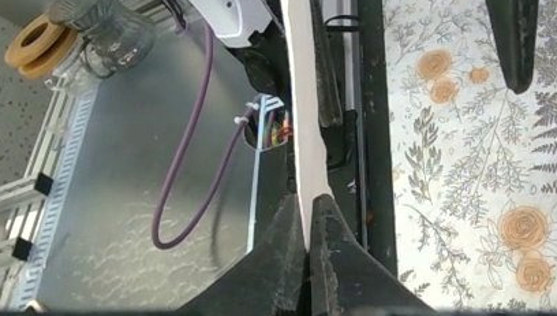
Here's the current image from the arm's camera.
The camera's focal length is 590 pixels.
Estimate depth: the spot at 354,138. No need to be exact. Answer: 632 millimeters
What distance is there between the spot at 348,36 and the spot at 466,47? No need to be exact. Answer: 155 millimeters
Would you say the spot at 348,36 sits under 1600 millimeters away from the camera? True or false? Answer: true
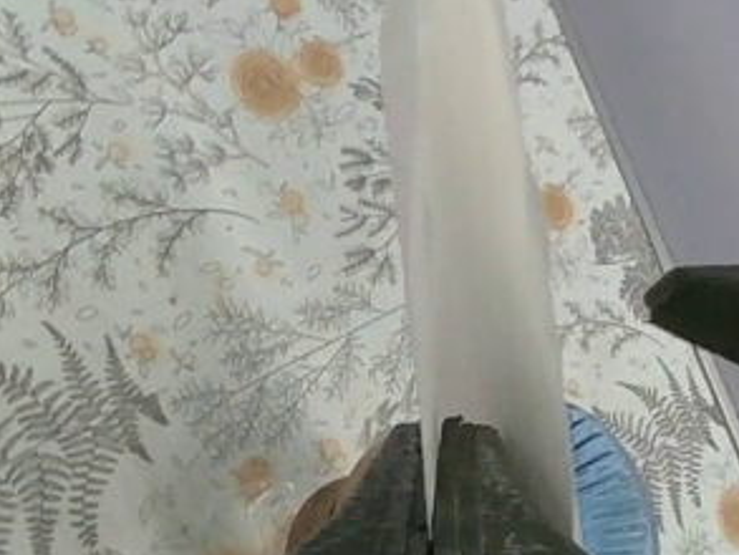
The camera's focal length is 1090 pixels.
Estimate depth: the spot at 606,505. No need to be exact. Answer: 391 millimeters
What distance is there between the spot at 97,66 and the spot at 455,503? No need to be exact. Answer: 472 millimeters
Would you say the spot at 455,503 sits under 50 millimeters away from the camera? True or false? Answer: false
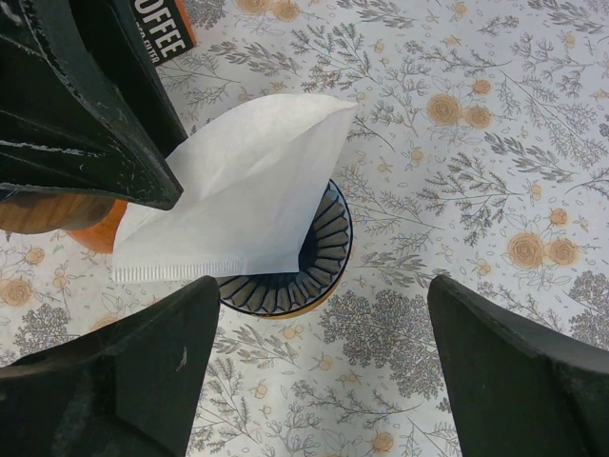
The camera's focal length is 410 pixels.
Estimate depth: the spot at 574,143. No need to be exact. Answer: 458 millimeters
What distance is there between the spot at 574,143 and the spot at 45,107? No need to be exact. Answer: 512 millimeters
Would you say the spot at 10,344 sits under 620 millimeters away from the camera? True or false? Answer: true
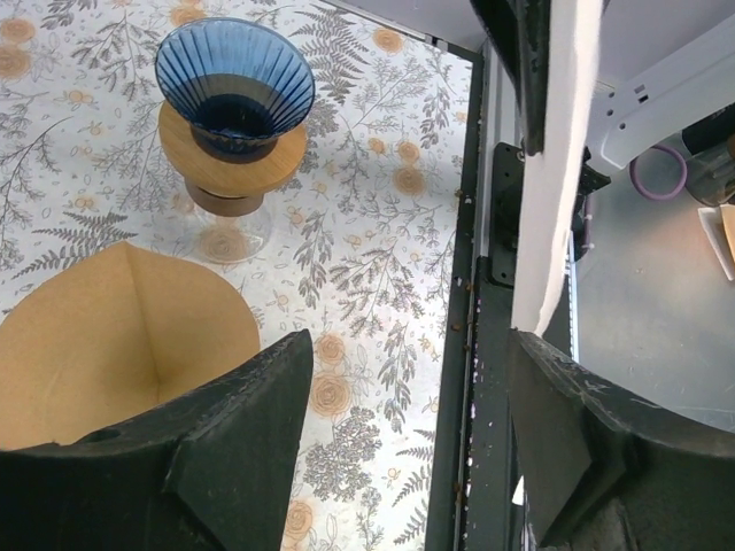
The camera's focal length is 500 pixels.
Estimate depth: the spot at 644,528. No need to be exact. Answer: 58 millimeters
What distance is there between the spot at 237,284 and the spot at 681,288? No need to be exact. Answer: 567 millimeters
Would you say the spot at 110,202 sits under 200 millimeters away from the camera? True or false? Answer: false
